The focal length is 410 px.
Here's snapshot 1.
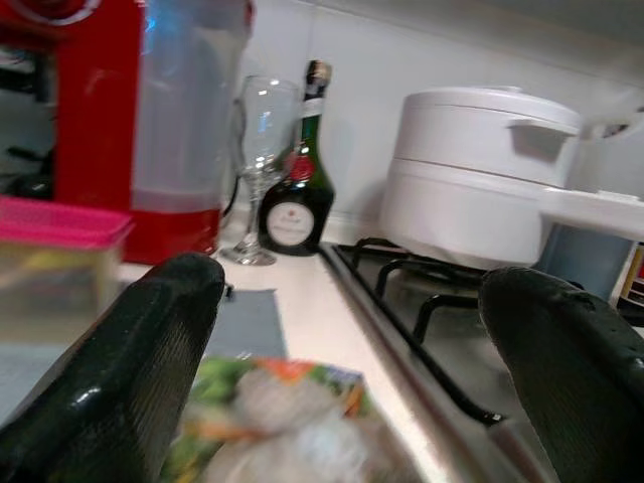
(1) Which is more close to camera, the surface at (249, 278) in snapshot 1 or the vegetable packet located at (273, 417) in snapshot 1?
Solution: vegetable packet located at (273, 417) in snapshot 1
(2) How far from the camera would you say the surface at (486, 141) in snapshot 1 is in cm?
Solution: 39.3
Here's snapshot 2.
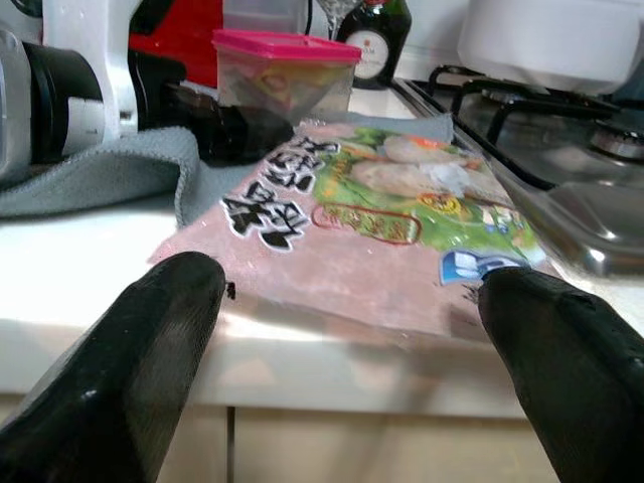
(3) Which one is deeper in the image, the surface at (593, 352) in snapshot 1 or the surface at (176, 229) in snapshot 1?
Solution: surface at (176, 229) in snapshot 1
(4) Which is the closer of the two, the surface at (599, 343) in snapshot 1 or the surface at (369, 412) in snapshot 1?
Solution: surface at (599, 343) in snapshot 1
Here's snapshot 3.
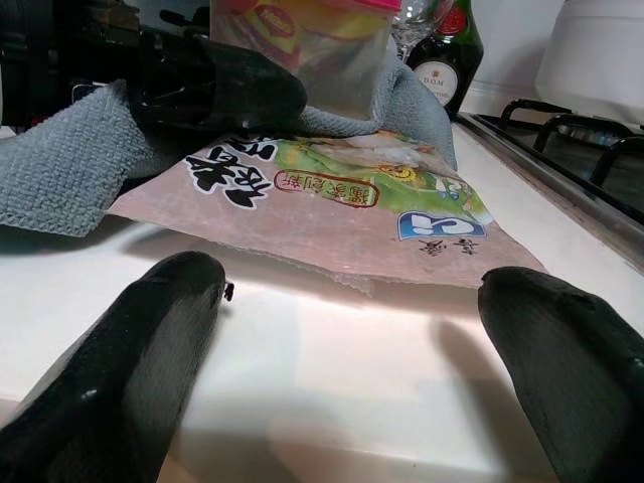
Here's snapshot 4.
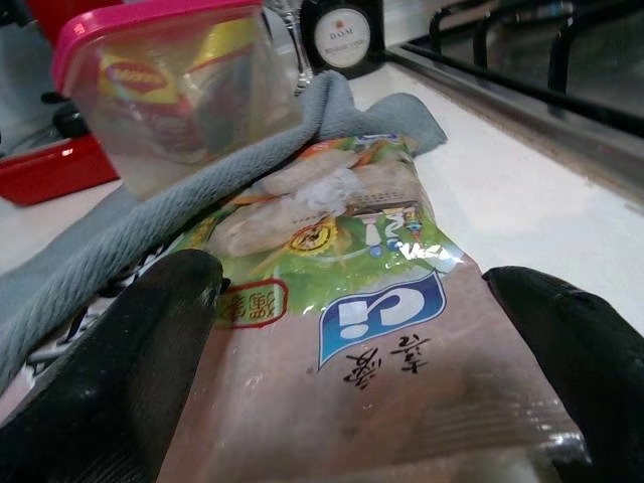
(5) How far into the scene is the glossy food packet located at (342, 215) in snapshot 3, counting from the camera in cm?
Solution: 14.0
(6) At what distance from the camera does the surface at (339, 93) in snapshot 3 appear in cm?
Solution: 21.9
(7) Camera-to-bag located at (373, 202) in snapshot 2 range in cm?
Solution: 15.4
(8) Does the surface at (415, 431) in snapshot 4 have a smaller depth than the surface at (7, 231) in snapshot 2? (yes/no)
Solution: yes
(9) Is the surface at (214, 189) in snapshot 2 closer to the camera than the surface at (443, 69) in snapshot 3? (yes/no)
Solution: yes
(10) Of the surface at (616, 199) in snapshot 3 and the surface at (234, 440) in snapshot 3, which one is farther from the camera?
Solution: surface at (616, 199) in snapshot 3
